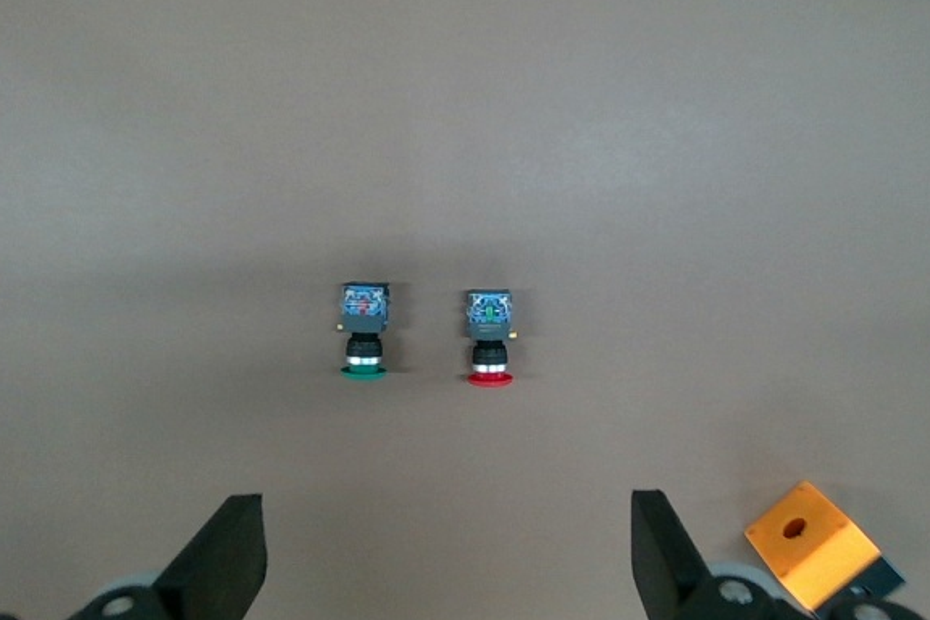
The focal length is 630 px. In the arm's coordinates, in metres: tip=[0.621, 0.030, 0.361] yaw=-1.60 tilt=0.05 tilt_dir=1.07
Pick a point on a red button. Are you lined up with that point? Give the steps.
Red button: at (488, 336)
Where the gripper would land: (491, 309)
Error right in the picture ≈ -0.002 m
Error up in the picture ≈ -0.021 m
Picture right, in the arm's axes = (cos(yaw), sin(yaw)) = (cos(-1.60), sin(-1.60)) = (-0.029, -1.000)
Picture up, in the arm's axes = (-sin(yaw), cos(yaw)) = (1.000, -0.029)
Move = error right · picture right + error up · picture up = -0.002 · (-0.029, -1.000) + (-0.021) · (1.000, -0.029) = (-0.021, 0.003) m
Target = tip + move = (0.621, 0.030) + (-0.021, 0.003) = (0.600, 0.033) m
Distance to move = √((-0.021)² + 0.003²) = 0.021 m
Lined up (within 0.02 m)? 0.021 ≥ 0.02, so no
